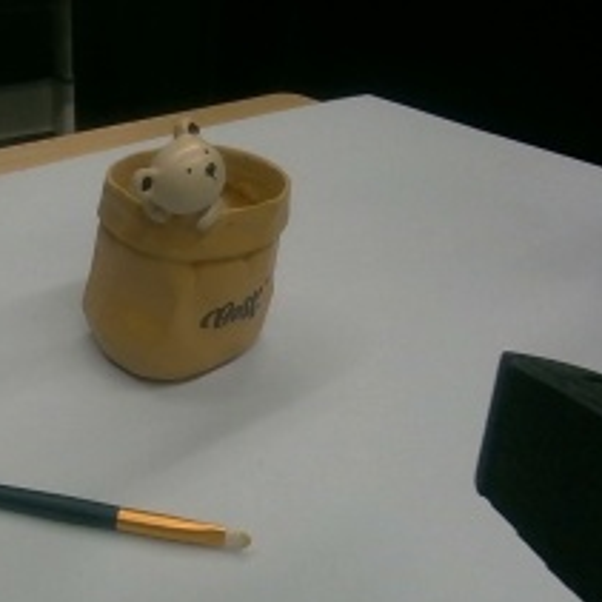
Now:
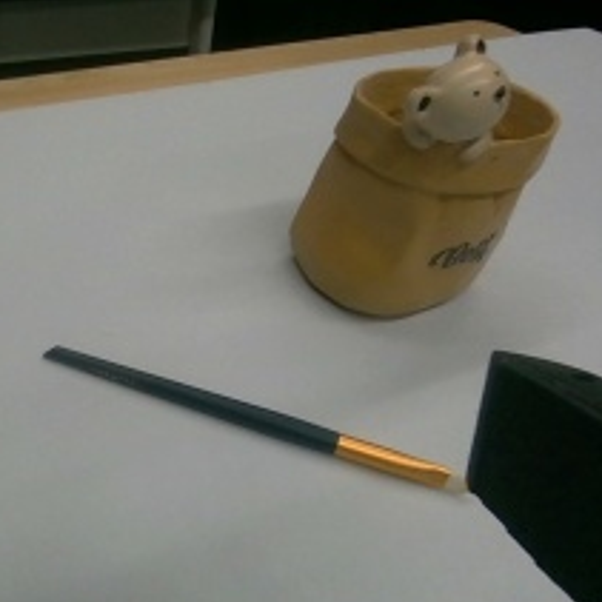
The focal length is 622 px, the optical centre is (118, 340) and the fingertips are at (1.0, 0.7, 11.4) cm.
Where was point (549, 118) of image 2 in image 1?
[282, 183]
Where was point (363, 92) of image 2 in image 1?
[112, 176]
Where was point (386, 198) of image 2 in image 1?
[146, 270]
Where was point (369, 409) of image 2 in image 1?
[150, 477]
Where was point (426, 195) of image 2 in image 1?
[178, 264]
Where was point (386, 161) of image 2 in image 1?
[137, 236]
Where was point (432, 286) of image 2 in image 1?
[212, 346]
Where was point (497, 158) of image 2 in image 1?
[232, 224]
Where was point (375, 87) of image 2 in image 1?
[120, 170]
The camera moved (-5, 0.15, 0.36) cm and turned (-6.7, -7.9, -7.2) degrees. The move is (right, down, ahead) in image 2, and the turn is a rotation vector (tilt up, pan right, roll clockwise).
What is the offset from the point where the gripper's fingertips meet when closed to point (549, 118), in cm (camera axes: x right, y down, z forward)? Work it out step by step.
In image 1: (282, 183)
Lens distortion: small
Without the rotation = (282, 183) rotated by (6.7, 7.9, 7.2) degrees = (411, 122)
Shift in x = 411 − 549 = -138 px
Pixels from centre = 411 − 118 = 293 px
Depth = (focal length × move right − pixels from centre × move ahead) ÷ shift = (622 × (-5) − 293 × 0.36) ÷ (-138) = (-3110 − 105.48) ÷ (-138) = -3215.48 ÷ (-138) = 23.3 cm
Right of the camera ≈ 16.4 cm
Down from the camera ≈ -8.4 cm
Offset = (right, down, depth) − fingertips = (16.4, -8.4, 23.3) − (1.0, 0.7, 11.4) = (15.4, -9.1, 11.9) cm
Would the fingertips close on that exact spot? no
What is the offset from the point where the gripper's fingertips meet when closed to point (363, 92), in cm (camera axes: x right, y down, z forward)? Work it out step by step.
In image 1: (112, 176)
Lens distortion: small
Without the rotation = (112, 176) rotated by (6.7, 7.9, 7.2) degrees = (226, 99)
Shift in x = 226 − 363 = -137 px
Pixels from centre = 226 − 118 = 108 px
Depth = (focal length × move right − pixels from centre × move ahead) ÷ shift = (622 × (-5) − 108 × 0.36) ÷ (-137) = (-3110 − 38.88) ÷ (-137) = -3148.88 ÷ (-137) = 23.0 cm
Right of the camera ≈ 9.2 cm
Down from the camera ≈ -9.3 cm
Offset = (right, down, depth) − fingertips = (9.2, -9.3, 23.0) − (1.0, 0.7, 11.4) = (8.2, -10.0, 11.6) cm
Would the fingertips close on that exact spot? no
